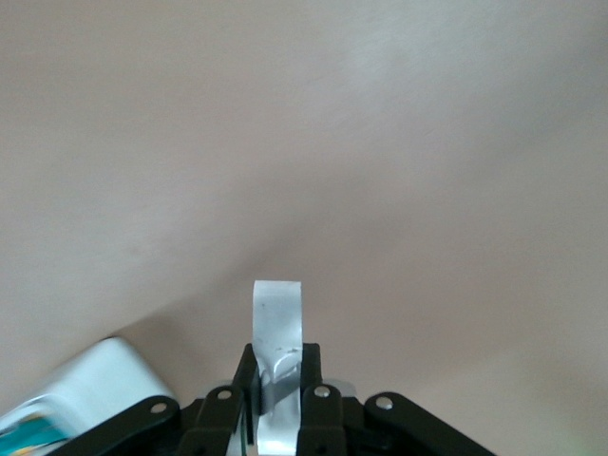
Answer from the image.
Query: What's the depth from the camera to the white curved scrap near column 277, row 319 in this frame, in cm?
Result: About 14.6 cm
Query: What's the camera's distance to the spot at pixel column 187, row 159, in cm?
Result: About 38.5 cm
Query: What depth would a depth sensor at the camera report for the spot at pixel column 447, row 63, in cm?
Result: About 34.4 cm
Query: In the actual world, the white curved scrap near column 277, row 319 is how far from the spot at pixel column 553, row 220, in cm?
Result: About 35.7 cm
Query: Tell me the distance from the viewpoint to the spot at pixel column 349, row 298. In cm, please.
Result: About 41.7 cm
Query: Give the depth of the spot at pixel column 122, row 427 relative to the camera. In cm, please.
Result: About 10.0 cm
